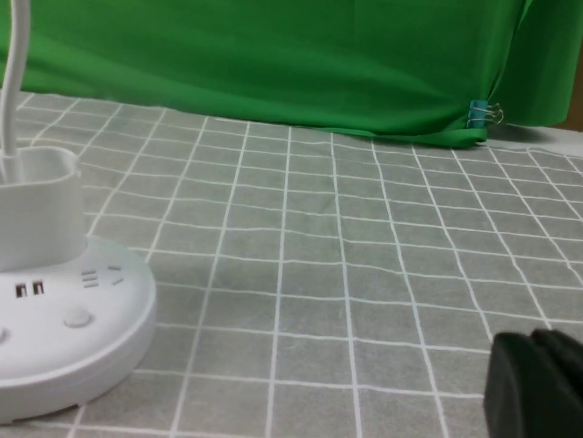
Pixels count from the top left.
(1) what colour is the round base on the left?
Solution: it's white.
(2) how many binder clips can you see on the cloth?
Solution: just one
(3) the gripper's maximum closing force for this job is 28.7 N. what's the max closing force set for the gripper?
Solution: 28.7 N
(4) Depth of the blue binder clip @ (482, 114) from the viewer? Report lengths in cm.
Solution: 62.4
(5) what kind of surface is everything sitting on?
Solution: a grey surface with a white grid pattern
